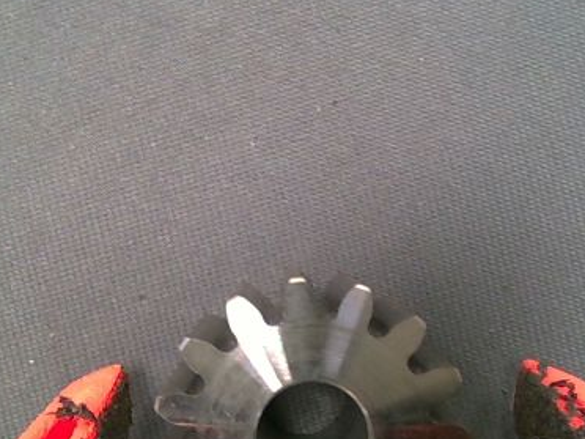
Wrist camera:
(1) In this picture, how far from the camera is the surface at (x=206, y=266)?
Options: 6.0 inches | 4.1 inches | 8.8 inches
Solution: 4.1 inches
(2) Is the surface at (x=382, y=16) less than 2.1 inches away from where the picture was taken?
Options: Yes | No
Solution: No
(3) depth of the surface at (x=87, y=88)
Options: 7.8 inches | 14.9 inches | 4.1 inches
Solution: 4.1 inches
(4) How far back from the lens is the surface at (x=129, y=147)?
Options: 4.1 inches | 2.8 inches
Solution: 4.1 inches
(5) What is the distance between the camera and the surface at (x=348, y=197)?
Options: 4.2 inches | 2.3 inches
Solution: 4.2 inches
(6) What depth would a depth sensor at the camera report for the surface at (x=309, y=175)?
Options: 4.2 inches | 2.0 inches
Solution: 4.2 inches
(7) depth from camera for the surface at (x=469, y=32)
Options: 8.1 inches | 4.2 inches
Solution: 4.2 inches
